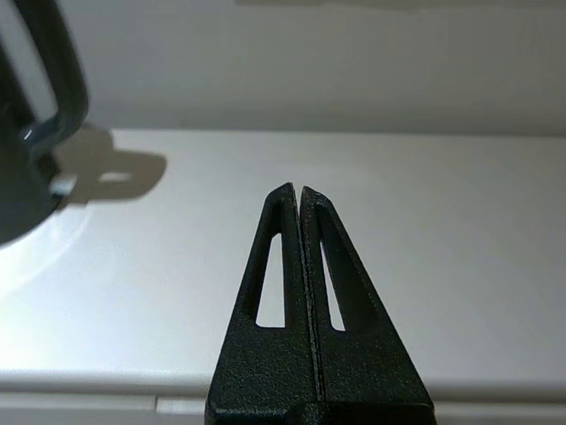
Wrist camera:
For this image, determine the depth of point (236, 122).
50.6 cm
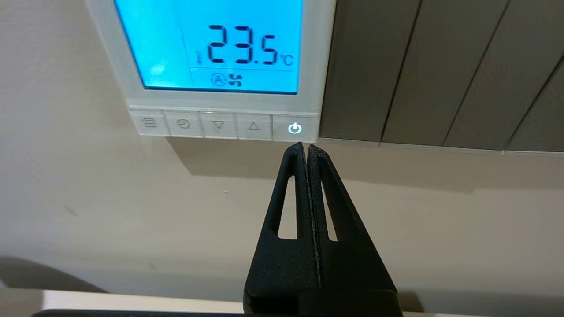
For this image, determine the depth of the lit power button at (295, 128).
13.0 cm
